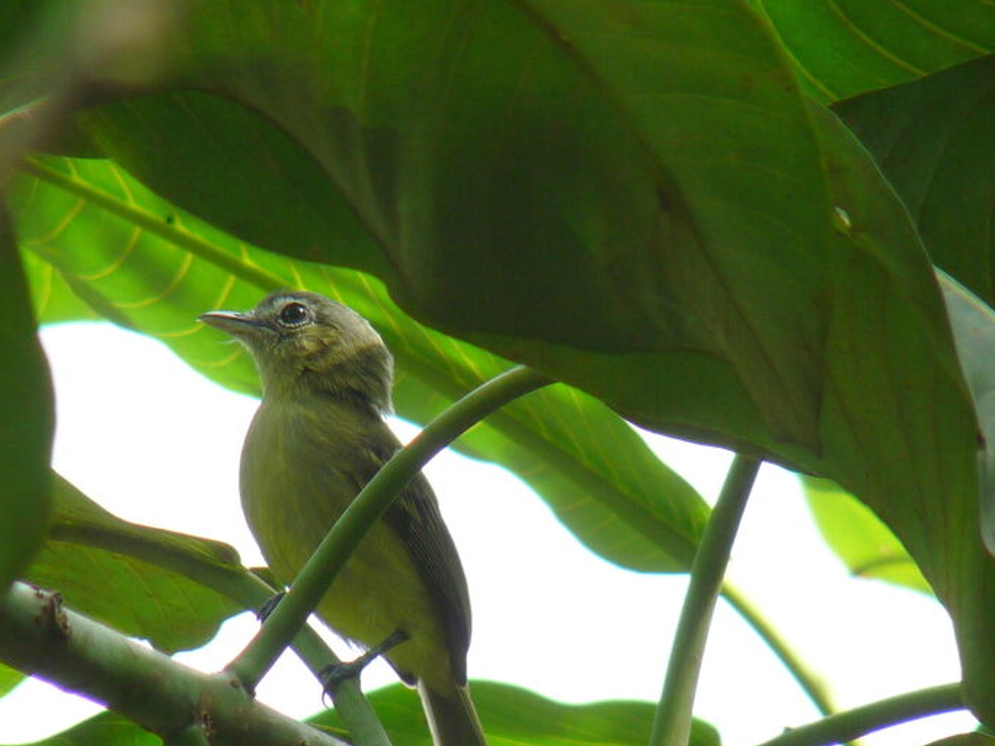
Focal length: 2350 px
Prompt: Can I get the width of the large green leaf at (429, 367)? Answer in centimetres. No need to be exact.
Response: 9 cm

